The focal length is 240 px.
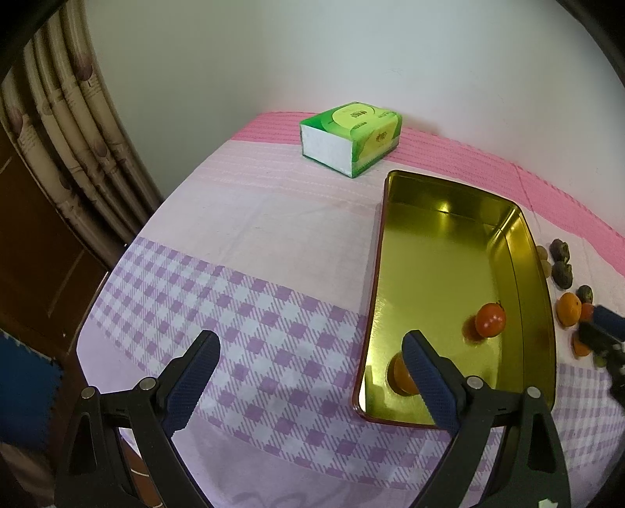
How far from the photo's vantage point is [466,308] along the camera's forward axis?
19.2 centimetres

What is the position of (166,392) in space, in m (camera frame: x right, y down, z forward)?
(-0.049, 0.043, 0.062)

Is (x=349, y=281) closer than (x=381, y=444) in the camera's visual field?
No

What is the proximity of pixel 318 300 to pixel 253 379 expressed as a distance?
8.8cm

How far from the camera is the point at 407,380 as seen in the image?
0.143m

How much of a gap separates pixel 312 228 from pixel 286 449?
21.3cm

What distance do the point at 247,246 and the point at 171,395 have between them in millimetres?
198

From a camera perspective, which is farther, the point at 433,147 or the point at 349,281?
the point at 433,147

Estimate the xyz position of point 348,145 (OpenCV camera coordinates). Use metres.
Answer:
(0.046, -0.146, 0.265)

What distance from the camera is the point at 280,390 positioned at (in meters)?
0.169

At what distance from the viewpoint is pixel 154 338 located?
7.76 inches

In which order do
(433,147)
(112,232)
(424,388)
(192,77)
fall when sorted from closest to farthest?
1. (424,388)
2. (433,147)
3. (192,77)
4. (112,232)

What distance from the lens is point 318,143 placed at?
0.298 meters

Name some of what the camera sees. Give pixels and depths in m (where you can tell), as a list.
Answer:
- red tomato [490, 321]: 0.159 m
- curtain [70, 129]
- green tissue box [352, 137]: 0.256 m
- orange [402, 377]: 0.145 m
- gold metal tray [527, 250]

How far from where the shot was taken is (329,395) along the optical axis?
166 millimetres

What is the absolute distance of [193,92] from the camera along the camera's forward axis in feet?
1.500

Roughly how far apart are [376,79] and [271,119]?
0.232 m

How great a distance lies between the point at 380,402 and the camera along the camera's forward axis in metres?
0.158
